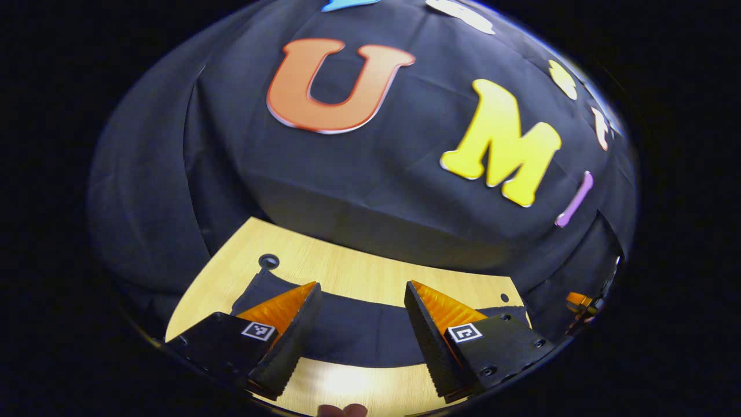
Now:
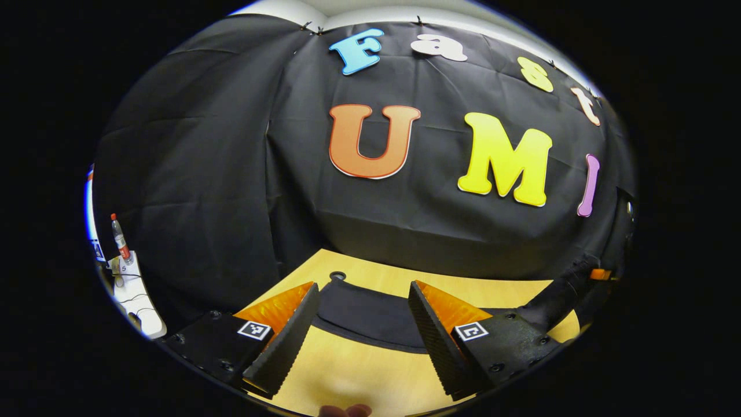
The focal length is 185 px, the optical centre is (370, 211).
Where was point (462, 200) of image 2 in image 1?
[441, 181]
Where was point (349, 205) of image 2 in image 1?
[285, 168]
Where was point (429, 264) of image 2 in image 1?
[383, 248]
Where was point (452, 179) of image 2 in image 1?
[436, 151]
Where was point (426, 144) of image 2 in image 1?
[411, 100]
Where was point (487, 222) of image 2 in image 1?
[463, 212]
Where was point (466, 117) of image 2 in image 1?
[476, 83]
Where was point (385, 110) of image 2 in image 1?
[364, 48]
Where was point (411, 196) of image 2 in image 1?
[374, 163]
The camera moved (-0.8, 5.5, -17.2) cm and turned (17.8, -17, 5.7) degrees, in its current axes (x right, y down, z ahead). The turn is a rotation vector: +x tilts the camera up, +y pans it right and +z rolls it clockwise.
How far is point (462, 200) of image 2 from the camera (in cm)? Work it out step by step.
In image 1: (441, 181)
Lens distortion: too large to triangulate
Depth: about 51.8 cm
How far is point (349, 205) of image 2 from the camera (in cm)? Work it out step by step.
In image 1: (285, 168)
Lens distortion: too large to triangulate
Depth: about 62.8 cm
